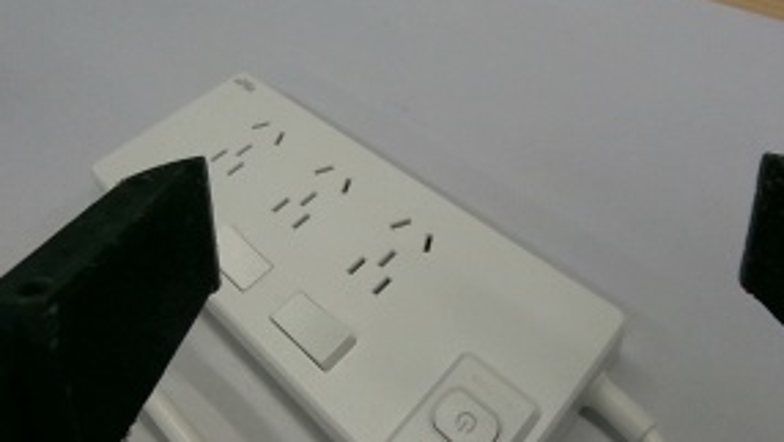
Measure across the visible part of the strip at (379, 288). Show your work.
Physical size ~ 8.7 cm
Edges: (304, 408), (439, 195)
Size in the image = sqrt((439 - 304)**2 + (408 - 195)**2) = 252 px
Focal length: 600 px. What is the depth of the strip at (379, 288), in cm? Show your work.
Depth = focal length * physical size / size in the image = 600 * 8.7 / 252 = 20.7 cm
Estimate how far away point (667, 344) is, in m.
0.205
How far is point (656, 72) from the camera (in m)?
0.308
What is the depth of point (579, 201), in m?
0.252
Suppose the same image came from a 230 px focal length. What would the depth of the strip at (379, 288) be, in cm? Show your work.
Depth = focal length * physical size / size in the image = 230 * 8.7 / 252 = 7.9 cm
